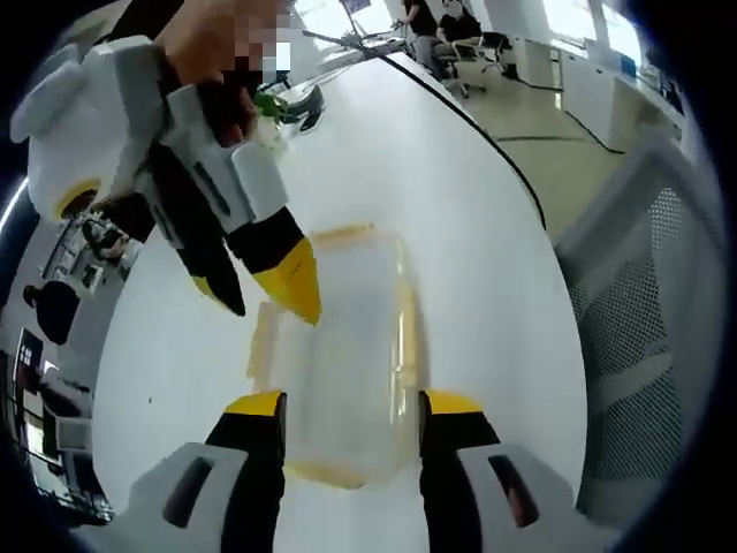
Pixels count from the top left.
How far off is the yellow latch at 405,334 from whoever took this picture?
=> 0.208 meters.
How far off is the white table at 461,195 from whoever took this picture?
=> 0.269 meters.
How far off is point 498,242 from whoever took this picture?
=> 0.221 meters.
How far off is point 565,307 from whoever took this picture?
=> 0.163 meters.
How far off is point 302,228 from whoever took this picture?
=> 0.335 meters.
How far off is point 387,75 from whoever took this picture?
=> 0.714 meters.
